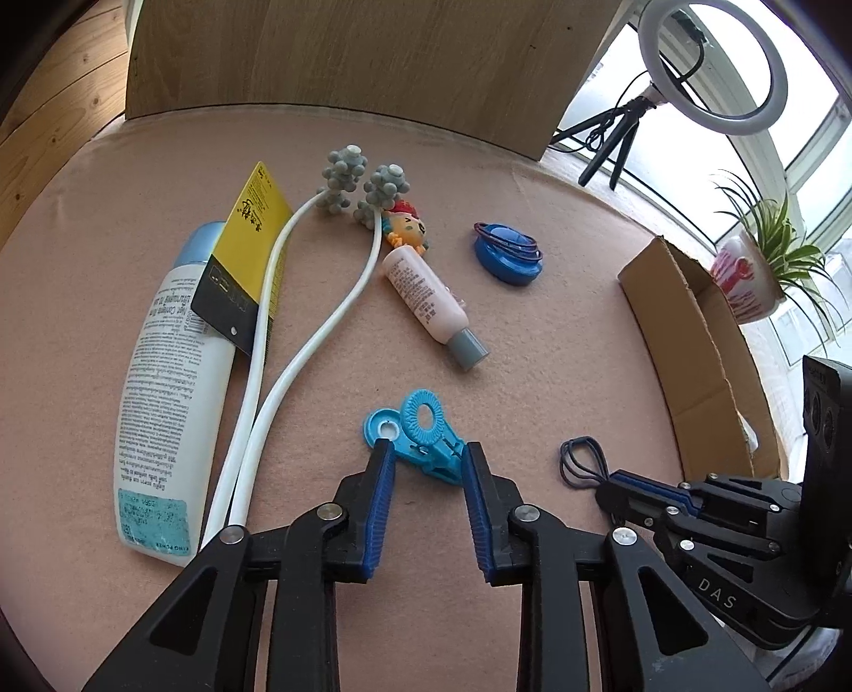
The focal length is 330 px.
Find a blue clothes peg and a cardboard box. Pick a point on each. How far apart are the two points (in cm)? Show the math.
Blue clothes peg: at (433, 450), depth ≈ 12.5 cm
Cardboard box: at (693, 337), depth ≈ 19.4 cm
Offset across the image ≈ 21.2 cm
Depth offset = 19.4 - 12.5 = 6.9 cm
Total distance = sqrt(offset across the image^2 + depth offset^2) = sqrt(21.2^2 + 6.9^2) = 22.3 cm
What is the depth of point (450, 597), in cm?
11.1
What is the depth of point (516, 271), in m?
0.200
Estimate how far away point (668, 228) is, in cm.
53.9
